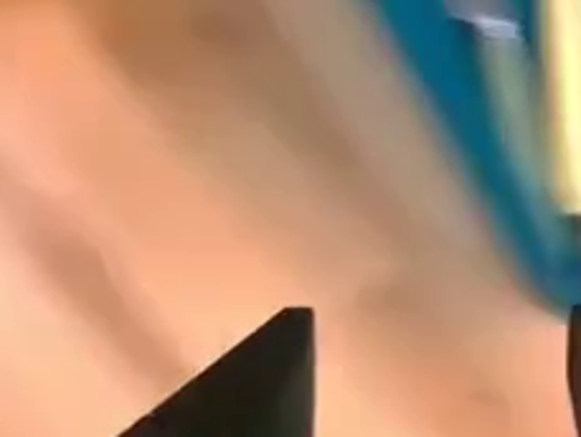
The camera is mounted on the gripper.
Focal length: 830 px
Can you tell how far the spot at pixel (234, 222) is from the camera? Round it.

Estimated at 30 cm.

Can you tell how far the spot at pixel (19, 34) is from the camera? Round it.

Estimated at 29 cm.

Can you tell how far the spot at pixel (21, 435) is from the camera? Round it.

Estimated at 30 cm.

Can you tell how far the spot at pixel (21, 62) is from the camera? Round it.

Estimated at 29 cm.

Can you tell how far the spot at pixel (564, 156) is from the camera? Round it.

Estimated at 32 cm.

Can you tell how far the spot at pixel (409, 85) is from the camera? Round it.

Estimated at 31 cm.

